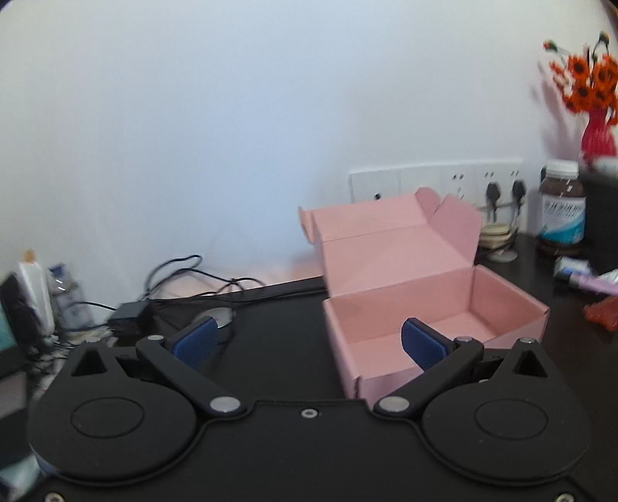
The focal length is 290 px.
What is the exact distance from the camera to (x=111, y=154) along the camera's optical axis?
15.53 inches

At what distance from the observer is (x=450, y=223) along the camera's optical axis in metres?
0.322

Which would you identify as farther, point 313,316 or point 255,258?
point 255,258

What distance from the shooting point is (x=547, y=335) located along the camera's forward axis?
0.710 ft

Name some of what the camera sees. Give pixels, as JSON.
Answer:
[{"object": "pink box", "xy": [433, 324]}]

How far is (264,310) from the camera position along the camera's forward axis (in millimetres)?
388

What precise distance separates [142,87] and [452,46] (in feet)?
1.912

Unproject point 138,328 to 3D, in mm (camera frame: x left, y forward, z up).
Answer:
(237, 341, -105)

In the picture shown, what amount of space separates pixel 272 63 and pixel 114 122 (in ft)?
0.952

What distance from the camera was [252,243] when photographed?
0.468 metres

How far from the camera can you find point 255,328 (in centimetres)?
34.8

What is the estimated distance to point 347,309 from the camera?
274 mm

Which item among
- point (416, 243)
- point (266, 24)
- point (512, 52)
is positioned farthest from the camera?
point (512, 52)

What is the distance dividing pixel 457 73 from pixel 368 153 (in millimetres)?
267

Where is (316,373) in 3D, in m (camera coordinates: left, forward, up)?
(-0.007, 0.255, -0.113)

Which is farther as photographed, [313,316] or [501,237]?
[501,237]

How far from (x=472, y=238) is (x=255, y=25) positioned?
0.464 m

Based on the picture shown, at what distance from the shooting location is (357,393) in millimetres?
172
